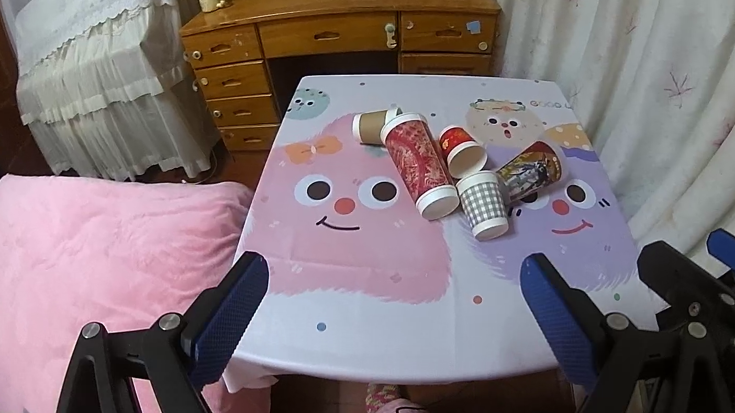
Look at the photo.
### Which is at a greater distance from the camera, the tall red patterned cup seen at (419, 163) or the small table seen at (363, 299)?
The tall red patterned cup.

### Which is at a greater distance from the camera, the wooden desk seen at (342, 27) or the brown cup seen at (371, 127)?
The wooden desk.

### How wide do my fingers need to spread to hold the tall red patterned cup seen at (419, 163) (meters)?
Best guess: 0.074 m.

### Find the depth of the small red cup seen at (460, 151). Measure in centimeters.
Depth: 53.6 cm.

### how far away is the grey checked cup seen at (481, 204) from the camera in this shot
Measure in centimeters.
Roughly 46.6 cm.

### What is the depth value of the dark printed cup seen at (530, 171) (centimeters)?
Roughly 49.9 cm.

